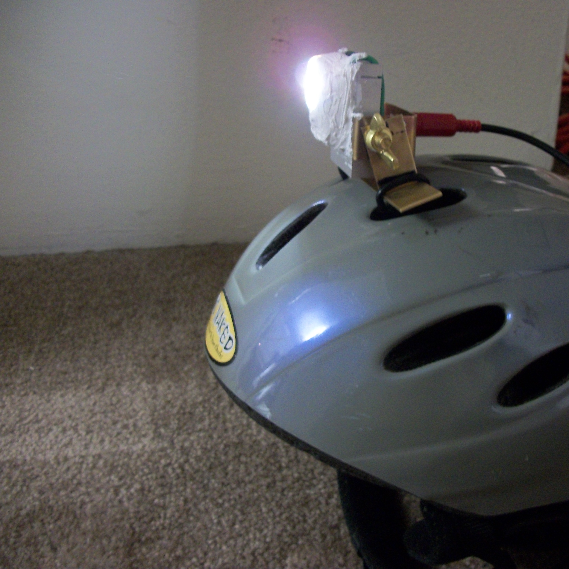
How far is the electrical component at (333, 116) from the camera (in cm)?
36.5
